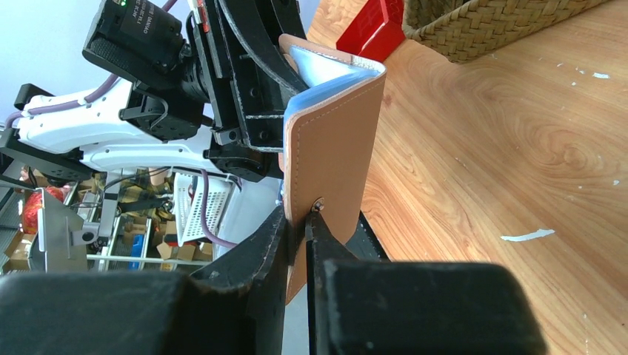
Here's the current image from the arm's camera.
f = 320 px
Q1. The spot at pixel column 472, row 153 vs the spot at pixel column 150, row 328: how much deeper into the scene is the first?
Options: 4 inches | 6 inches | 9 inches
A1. 9 inches

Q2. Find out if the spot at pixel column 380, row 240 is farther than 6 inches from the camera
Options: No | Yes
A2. Yes

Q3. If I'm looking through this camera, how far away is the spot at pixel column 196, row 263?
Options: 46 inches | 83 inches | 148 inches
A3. 148 inches

